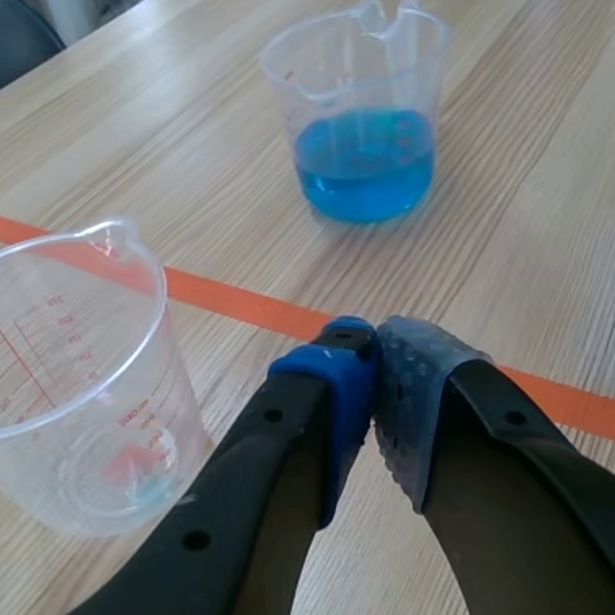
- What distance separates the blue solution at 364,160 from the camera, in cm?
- 32.3 cm
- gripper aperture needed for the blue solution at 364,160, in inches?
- 2.8 in
